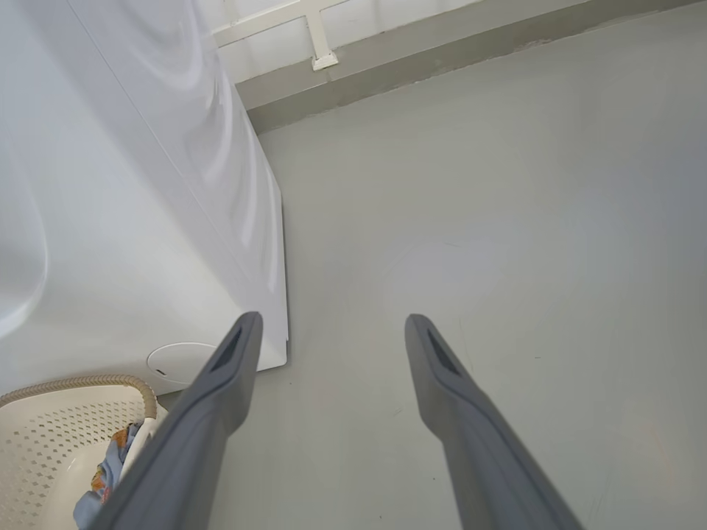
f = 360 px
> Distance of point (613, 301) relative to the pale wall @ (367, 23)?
0.984 m
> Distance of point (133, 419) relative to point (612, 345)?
0.576 m
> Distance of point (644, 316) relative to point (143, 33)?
0.593 m
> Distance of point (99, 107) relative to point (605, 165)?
0.686 m
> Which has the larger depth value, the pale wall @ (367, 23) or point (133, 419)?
the pale wall @ (367, 23)
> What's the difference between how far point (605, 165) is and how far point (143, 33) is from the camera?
0.307 m
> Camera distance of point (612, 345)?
0.425 m
